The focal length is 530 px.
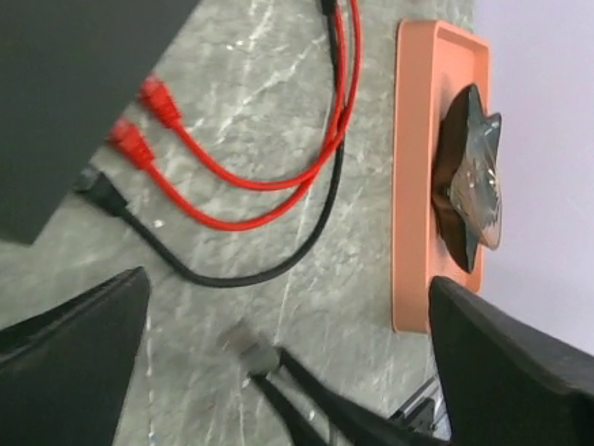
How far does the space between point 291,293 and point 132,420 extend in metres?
0.159

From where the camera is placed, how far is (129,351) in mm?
139

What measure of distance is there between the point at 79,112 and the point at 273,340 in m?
0.235

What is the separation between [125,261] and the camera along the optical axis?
283 mm

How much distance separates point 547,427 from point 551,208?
773 mm

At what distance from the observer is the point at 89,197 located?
0.249m

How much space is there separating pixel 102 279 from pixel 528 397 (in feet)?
0.767

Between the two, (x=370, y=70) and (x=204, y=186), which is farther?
(x=370, y=70)

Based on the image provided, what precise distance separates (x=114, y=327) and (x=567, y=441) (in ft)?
0.323

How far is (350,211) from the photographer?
48.6 centimetres

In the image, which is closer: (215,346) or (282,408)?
(282,408)

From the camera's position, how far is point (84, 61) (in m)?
0.226

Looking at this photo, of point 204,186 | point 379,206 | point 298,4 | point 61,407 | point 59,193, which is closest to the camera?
point 61,407

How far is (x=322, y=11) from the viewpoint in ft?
1.365

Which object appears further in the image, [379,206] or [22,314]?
[379,206]

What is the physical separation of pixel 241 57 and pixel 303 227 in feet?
0.466

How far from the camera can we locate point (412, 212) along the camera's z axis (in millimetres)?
553

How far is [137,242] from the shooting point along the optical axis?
288 mm

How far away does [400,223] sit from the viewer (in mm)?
560

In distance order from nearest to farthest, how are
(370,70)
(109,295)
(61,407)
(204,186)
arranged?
(61,407)
(109,295)
(204,186)
(370,70)

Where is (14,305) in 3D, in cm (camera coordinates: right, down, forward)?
(-12.4, 3.6, 23.5)

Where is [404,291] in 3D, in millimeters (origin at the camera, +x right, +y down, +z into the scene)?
(116, 74, 571)

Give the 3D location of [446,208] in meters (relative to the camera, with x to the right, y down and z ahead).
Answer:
(0.166, -0.016, 0.587)
